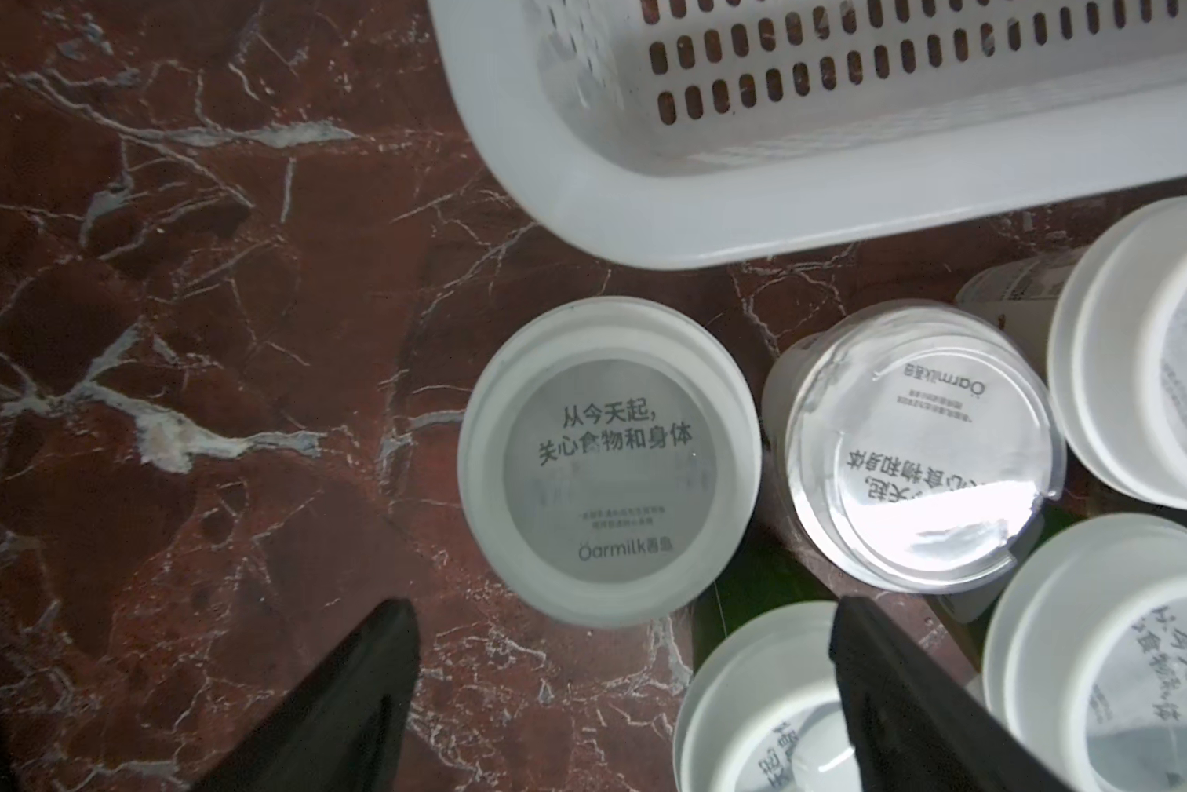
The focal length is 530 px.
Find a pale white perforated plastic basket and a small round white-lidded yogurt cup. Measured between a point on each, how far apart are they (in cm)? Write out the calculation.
Pale white perforated plastic basket: at (762, 52), depth ≈ 18.2 cm
Small round white-lidded yogurt cup: at (611, 438), depth ≈ 12.8 cm
Gap across the image ≈ 12.4 cm
Depth gap = 18.2 − 12.8 = 5.4 cm
Straight-line distance = √(gap across the image² + depth gap²) = √(12.4² + 5.4²) = 13.5 cm
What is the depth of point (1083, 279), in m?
0.128
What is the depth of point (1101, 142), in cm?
8.8
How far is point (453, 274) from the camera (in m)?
0.190
